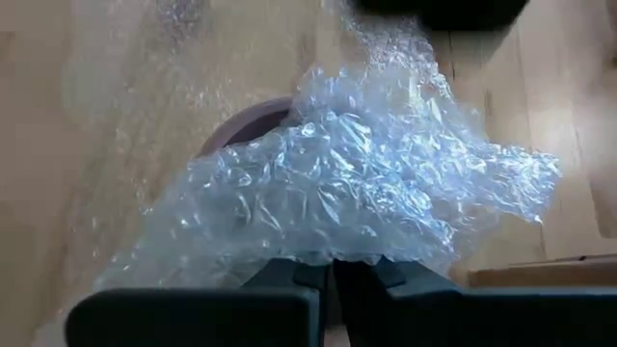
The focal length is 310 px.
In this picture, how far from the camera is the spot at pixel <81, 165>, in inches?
roughly 6.1 inches
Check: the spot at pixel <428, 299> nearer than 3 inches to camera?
yes
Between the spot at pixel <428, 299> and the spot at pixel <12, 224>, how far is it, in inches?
roughly 7.2 inches
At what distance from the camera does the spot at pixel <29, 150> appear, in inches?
roughly 6.0 inches
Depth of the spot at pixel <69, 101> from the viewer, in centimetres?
roughly 16.4 centimetres
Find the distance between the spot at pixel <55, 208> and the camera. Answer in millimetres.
roughly 147 millimetres
